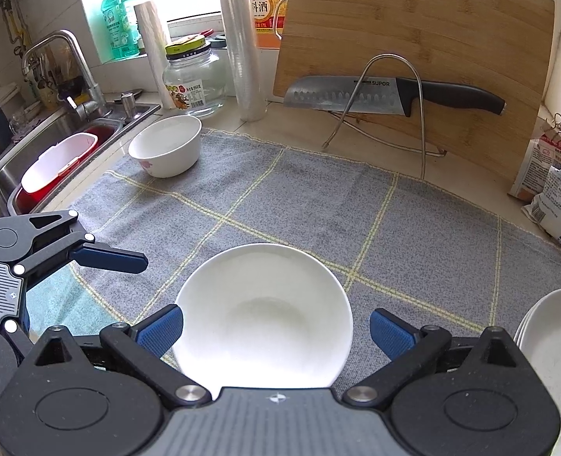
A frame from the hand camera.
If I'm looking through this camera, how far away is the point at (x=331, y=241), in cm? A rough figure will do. That's 29cm.
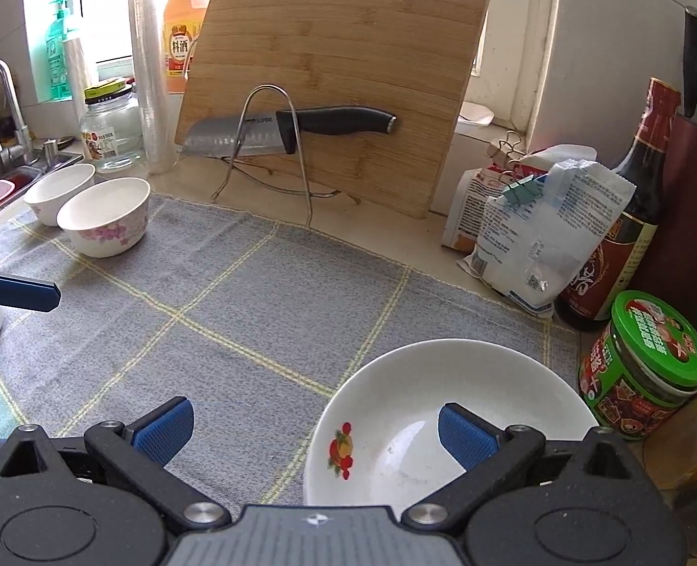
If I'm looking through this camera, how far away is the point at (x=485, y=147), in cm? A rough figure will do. That's 38cm.
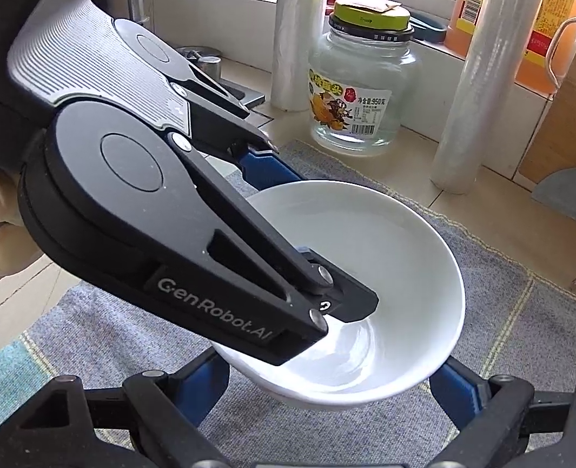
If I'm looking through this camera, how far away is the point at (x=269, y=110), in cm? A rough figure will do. That's 47cm.
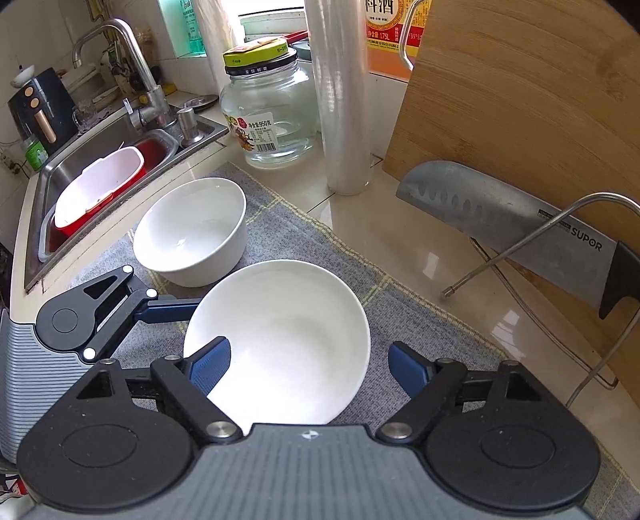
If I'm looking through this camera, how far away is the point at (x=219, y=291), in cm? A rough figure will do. That's 19cm.
